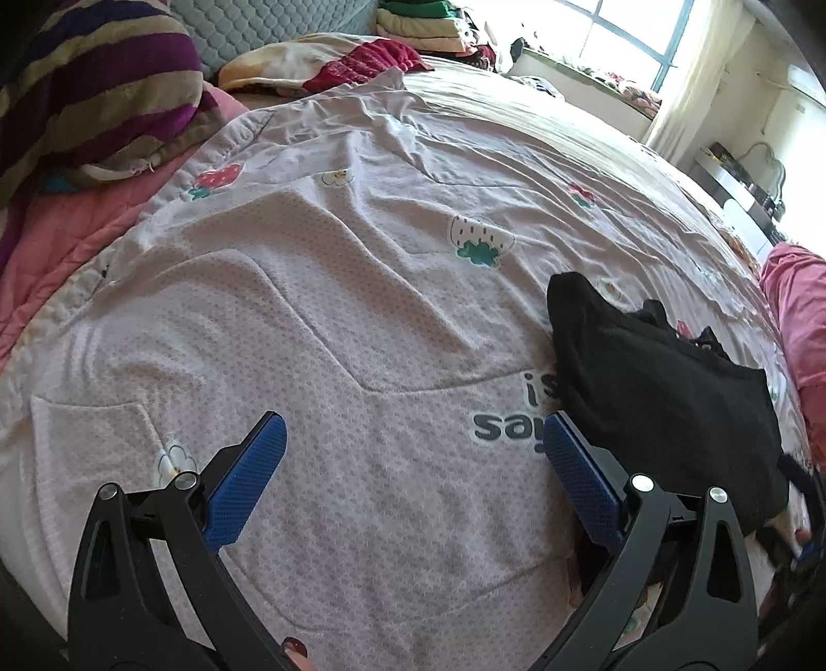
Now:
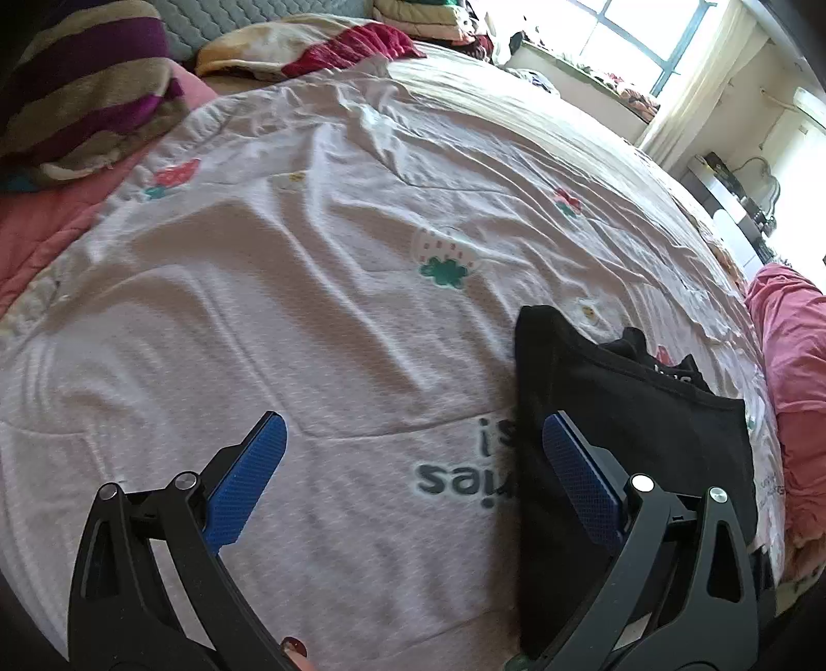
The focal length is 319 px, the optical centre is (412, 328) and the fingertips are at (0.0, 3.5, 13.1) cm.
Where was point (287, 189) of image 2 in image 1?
[331, 185]
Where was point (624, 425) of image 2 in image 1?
[654, 377]
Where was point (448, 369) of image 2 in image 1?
[492, 332]
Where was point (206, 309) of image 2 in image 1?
[265, 285]
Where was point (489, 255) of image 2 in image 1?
[516, 237]
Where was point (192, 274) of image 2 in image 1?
[248, 256]
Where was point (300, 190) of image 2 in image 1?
[344, 185]
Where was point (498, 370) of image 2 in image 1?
[537, 332]
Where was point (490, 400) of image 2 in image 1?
[532, 357]
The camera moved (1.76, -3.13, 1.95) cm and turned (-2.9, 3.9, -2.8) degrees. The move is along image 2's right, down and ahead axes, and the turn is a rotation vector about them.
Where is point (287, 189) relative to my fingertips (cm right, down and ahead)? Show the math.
Same point in image 1: (331, 185)
Lens distortion: significant, but it mostly cancels in the depth
With the camera's turn undone = (331, 185) rotated by (2.9, -3.9, 2.8) degrees = (313, 158)
Disparity in y = 158 - 189 = -31 px
Pixels from centre = 158 - 328 = -170 px
Depth = (focal length × move down - pixels from centre × move ahead) / disparity = (319 × (-3.13) - (-170) × 1.95) / (-31) = (-998.47 - (-331.5)) / (-31) = -666.97 / (-31) = 21.5 cm
Right of the camera ≈ -9.6 cm
Down from the camera ≈ -10.7 cm
From the fingertips = (right, down, depth) - fingertips = (-9.6, -10.7, 21.5) - (0.0, 3.5, 13.1) = (-9.6, -14.2, 8.4) cm
Between the fingers? no
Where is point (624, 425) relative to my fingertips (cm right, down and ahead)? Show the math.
Same point in image 1: (654, 377)
Lens distortion: too large to triangulate
Depth by eye ≈ 17.2 cm
Right of the camera ≈ 14.2 cm
Down from the camera ≈ 6.5 cm
From the fingertips = (right, down, depth) - fingertips = (14.2, 6.5, 17.2) - (0.0, 3.5, 13.1) = (14.2, 3.0, 4.1) cm
Between the fingers? no
